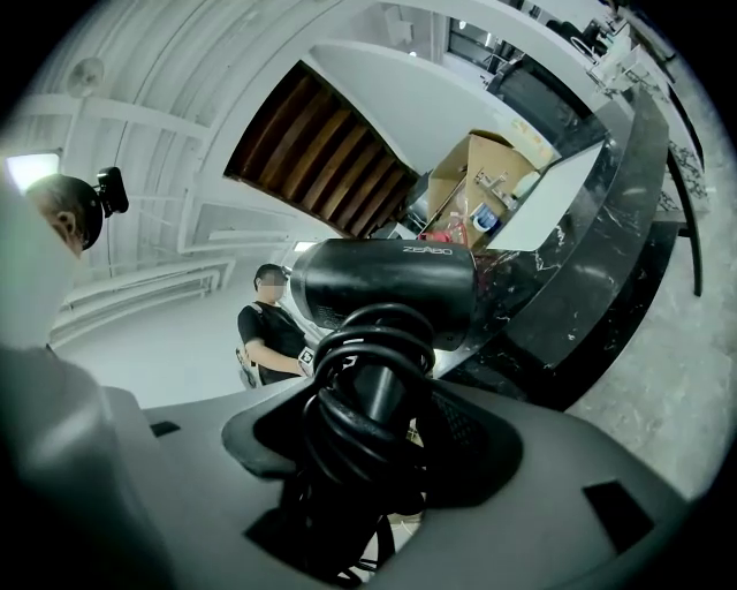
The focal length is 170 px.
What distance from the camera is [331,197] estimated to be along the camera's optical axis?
196.4 centimetres

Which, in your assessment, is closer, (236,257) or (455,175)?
(455,175)

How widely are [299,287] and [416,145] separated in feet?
7.122

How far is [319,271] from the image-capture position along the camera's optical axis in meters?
0.115

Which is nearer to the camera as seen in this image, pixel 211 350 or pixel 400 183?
pixel 211 350

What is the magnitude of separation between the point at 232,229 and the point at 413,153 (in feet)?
7.359

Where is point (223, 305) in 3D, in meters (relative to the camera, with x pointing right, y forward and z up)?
(-1.758, 1.773, -0.161)

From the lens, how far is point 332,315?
119 mm

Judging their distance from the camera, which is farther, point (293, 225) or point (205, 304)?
point (293, 225)

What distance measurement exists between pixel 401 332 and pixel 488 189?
2.322 ft

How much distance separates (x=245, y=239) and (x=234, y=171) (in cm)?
84.3

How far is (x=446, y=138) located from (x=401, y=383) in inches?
70.00

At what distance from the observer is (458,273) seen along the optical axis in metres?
0.100

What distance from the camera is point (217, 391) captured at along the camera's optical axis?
3.896ft

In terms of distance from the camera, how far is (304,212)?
6.157 feet

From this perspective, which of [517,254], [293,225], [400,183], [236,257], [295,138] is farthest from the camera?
[293,225]

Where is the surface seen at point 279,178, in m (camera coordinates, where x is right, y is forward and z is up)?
(-0.905, 1.480, 1.176)

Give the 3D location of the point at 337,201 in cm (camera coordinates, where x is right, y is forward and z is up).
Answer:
(-36.2, 196.9, 112.3)

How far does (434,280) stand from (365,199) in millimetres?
2440

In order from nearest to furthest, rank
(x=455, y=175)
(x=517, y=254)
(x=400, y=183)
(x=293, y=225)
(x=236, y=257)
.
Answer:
1. (x=517, y=254)
2. (x=455, y=175)
3. (x=236, y=257)
4. (x=400, y=183)
5. (x=293, y=225)

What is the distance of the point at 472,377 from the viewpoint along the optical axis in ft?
0.777

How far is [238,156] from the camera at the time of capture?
3.666 ft

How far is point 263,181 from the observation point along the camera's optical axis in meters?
1.415
